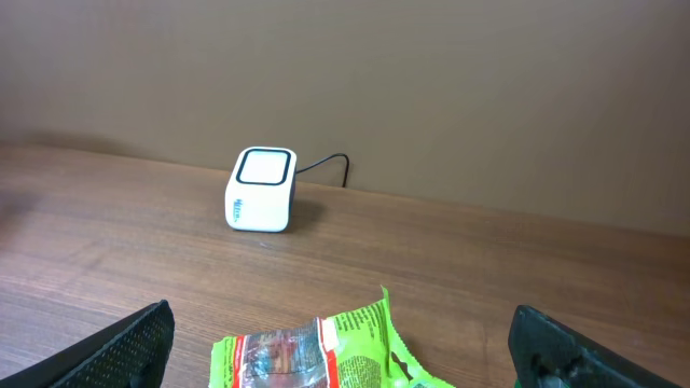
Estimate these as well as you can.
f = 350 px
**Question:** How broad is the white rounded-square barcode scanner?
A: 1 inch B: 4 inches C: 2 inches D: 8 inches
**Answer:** B

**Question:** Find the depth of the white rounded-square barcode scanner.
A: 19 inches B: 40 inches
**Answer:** A

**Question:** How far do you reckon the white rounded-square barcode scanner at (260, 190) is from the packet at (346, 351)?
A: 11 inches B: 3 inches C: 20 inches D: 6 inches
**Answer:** A

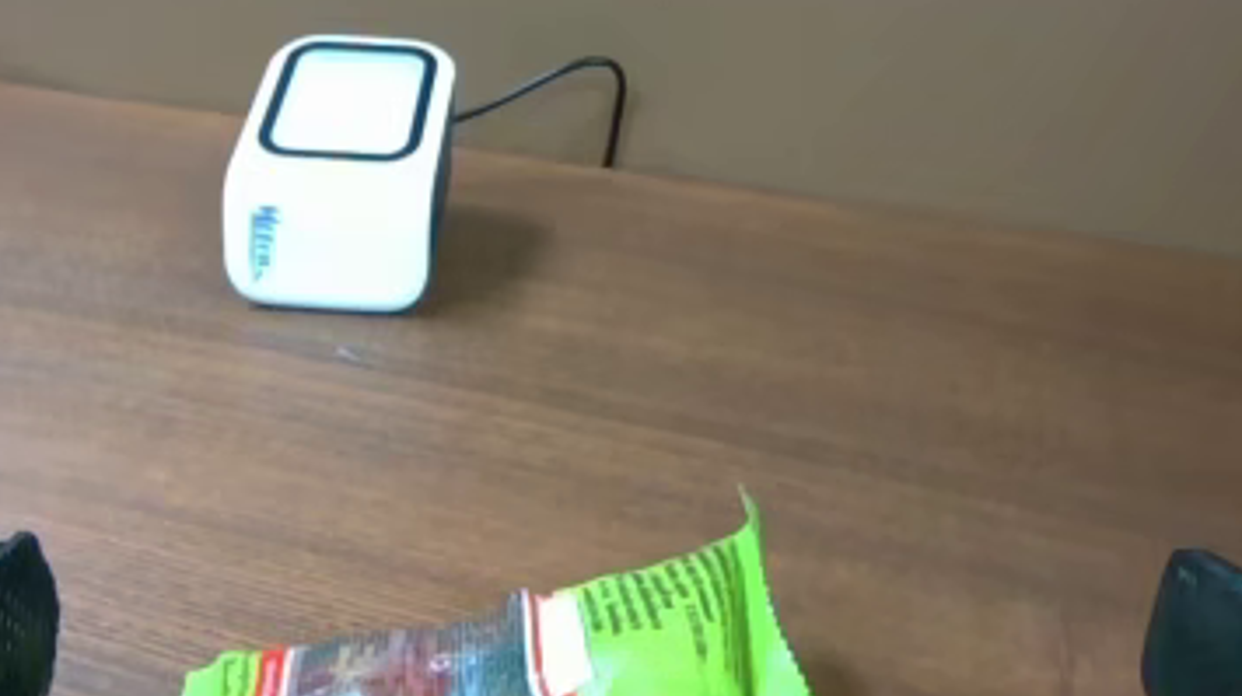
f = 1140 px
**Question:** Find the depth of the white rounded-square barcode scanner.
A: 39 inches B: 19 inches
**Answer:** B

